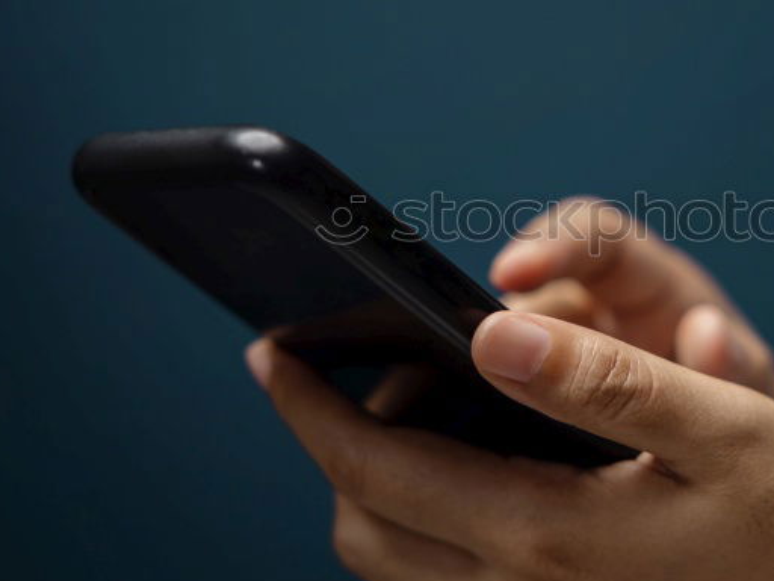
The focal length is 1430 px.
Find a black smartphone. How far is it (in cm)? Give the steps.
Location: (322, 276)
Edge pixels: (100, 135), (608, 462)
Size in pixels = √((608 − 100)² + (462 − 135)²) = 604 px
True size ≈ 12.8 cm
Distance = focal length × true size / size in pixels = 1430 × 12.8 / 604 = 30.3 cm
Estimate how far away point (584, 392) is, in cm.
28.6
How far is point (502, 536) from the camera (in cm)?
32.1
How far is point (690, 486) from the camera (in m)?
0.316
